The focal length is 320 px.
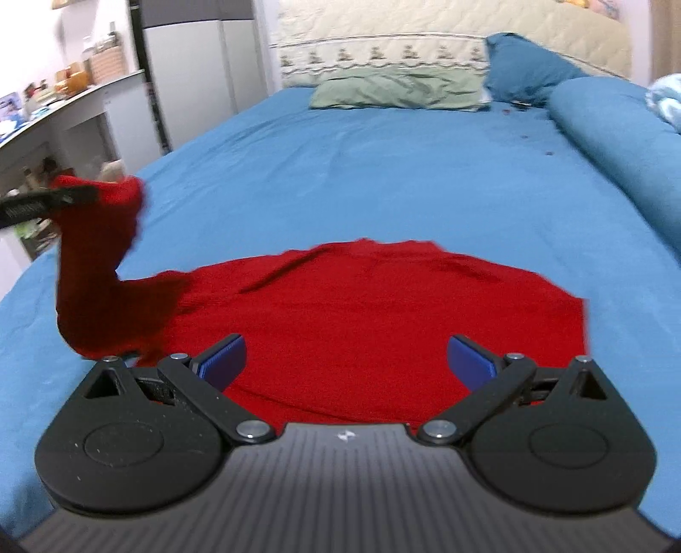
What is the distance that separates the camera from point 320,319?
0.290 meters

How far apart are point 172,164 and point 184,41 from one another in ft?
2.408

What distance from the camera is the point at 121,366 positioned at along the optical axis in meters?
0.075

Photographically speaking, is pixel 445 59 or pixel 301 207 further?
pixel 445 59

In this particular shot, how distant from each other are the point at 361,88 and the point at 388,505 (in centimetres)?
117.6

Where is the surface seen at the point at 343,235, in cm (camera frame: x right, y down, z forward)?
(-0.2, -4.4, 40.5)

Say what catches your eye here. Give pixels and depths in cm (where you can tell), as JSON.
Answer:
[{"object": "cabinet", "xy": [199, 68], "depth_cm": 107.6}, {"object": "rolled blue duvet", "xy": [621, 144]}, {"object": "blue bedsheet", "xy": [361, 170], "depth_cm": 58.0}, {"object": "raised sleeve", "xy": [101, 263]}, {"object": "small red knit garment", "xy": [375, 314], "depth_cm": 28.7}, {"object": "blue pillow", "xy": [527, 68], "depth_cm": 92.1}]

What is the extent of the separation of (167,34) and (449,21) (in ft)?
3.877

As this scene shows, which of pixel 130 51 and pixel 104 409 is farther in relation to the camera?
pixel 130 51

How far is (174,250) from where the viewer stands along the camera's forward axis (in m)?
0.414

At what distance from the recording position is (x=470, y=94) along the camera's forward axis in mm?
897

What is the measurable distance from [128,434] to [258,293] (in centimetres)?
28.3

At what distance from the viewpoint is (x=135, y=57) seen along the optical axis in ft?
2.463

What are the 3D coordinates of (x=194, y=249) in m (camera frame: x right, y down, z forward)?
(-0.212, -0.028, 0.411)

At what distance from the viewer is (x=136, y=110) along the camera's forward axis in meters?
0.810

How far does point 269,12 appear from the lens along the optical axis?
128.0cm

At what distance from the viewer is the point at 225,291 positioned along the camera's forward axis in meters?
0.329

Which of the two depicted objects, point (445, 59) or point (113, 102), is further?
point (445, 59)
